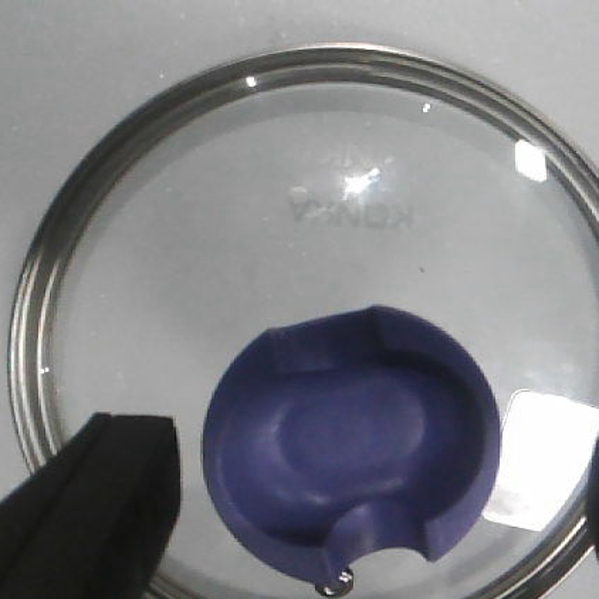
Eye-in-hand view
The dark-blue knob measures 6 cm across.
The dark-blue knob is at a depth of 15 cm.
